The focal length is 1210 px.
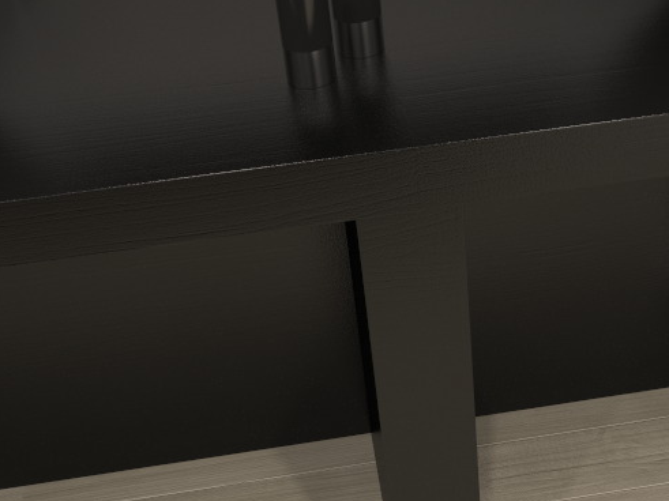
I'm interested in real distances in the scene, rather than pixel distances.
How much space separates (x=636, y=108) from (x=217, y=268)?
84 centimetres

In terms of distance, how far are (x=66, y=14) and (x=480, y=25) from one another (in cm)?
60

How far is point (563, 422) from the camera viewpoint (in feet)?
7.12

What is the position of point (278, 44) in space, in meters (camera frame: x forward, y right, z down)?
(1.61, -0.07, -0.27)

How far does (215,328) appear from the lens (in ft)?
6.72

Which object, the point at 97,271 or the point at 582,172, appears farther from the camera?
the point at 97,271

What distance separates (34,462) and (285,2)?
3.61 feet

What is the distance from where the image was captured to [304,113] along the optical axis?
1.44 meters

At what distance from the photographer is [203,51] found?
162 centimetres

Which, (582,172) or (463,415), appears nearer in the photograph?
(582,172)

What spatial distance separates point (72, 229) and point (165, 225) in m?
0.10

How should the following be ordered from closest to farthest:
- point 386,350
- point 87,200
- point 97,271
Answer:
point 87,200 < point 386,350 < point 97,271

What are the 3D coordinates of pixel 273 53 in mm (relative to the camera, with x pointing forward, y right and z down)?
(1589, -79, -256)

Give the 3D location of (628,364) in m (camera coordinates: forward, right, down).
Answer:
(2.17, 0.54, 0.21)

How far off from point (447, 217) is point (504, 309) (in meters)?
0.71

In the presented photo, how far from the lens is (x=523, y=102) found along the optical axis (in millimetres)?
1407

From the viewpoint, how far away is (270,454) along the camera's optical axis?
2193mm

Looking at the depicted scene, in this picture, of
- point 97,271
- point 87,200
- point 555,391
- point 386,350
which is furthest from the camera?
point 555,391

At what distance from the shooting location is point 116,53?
164cm

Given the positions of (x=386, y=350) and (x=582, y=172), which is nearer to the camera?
(x=582, y=172)

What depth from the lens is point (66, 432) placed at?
214cm

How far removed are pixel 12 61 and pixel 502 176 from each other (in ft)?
2.28

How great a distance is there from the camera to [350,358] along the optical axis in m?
2.11
